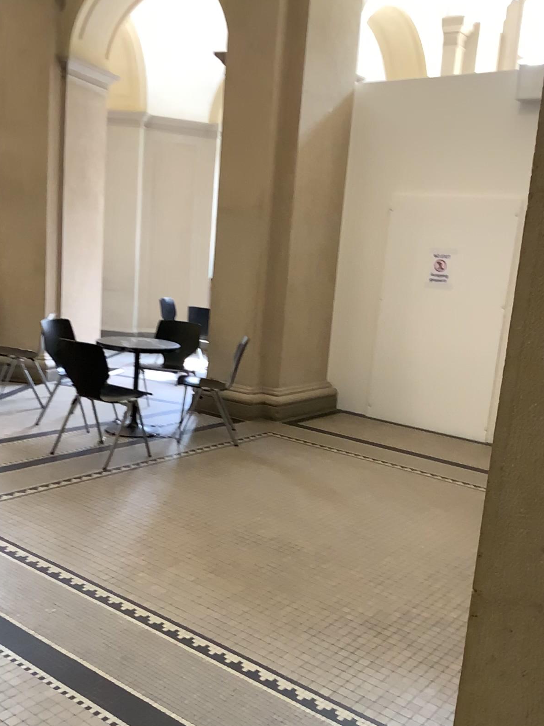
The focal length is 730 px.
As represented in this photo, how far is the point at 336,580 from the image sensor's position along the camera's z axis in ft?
11.1

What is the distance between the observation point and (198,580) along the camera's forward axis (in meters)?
3.27

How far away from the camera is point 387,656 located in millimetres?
2750

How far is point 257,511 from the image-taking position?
4.23m

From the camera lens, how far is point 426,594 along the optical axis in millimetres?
3315

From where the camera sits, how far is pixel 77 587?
10.2ft

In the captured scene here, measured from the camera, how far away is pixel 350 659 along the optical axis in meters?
2.70

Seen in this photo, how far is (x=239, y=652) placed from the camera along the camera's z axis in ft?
8.82

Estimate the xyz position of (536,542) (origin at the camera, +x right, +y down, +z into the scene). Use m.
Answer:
(0.34, 0.23, 0.94)

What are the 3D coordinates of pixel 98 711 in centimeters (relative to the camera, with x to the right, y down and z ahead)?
(-55, 110, 228)

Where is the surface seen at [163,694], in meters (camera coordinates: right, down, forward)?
(-0.36, 1.10, 2.40)

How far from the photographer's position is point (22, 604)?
2.92m

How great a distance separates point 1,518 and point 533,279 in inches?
138
